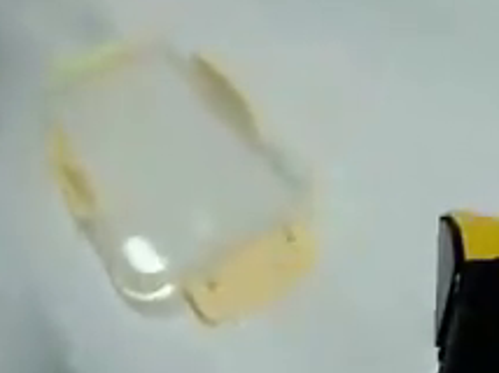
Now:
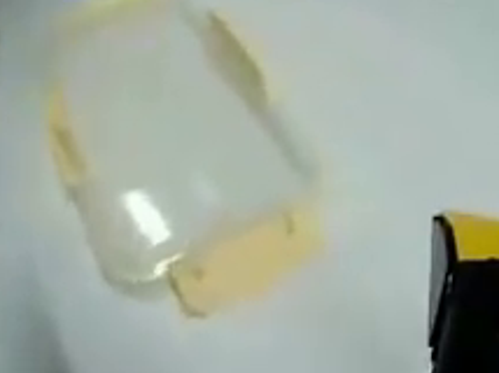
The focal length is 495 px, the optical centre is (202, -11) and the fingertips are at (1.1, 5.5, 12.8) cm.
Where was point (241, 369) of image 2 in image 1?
[257, 368]
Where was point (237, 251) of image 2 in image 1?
[244, 262]
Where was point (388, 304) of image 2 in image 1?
[390, 304]
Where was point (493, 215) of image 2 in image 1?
out of view
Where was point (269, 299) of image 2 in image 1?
[276, 304]
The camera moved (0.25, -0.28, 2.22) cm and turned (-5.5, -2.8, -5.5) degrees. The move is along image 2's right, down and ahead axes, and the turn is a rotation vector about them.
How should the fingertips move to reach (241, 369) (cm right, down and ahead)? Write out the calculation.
Match in image 1: (257, 368)
Lens distortion: too large to triangulate
Estimated depth ≈ 14.6 cm
Right of the camera ≈ 1.5 cm
Down from the camera ≈ 14.4 cm
Offset = (right, down, depth) - fingertips = (1.5, 14.4, 14.6) - (1.1, 5.5, 12.8) = (0.4, 8.9, 1.8) cm
Would the fingertips close on that exact spot? no
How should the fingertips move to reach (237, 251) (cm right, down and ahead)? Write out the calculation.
Match in image 1: (244, 262)
Lens distortion: too large to triangulate
Estimated depth ≈ 18.9 cm
Right of the camera ≈ 1.5 cm
Down from the camera ≈ 11.2 cm
Offset = (right, down, depth) - fingertips = (1.5, 11.2, 18.9) - (1.1, 5.5, 12.8) = (0.4, 5.7, 6.1) cm
Would the fingertips close on that exact spot? no
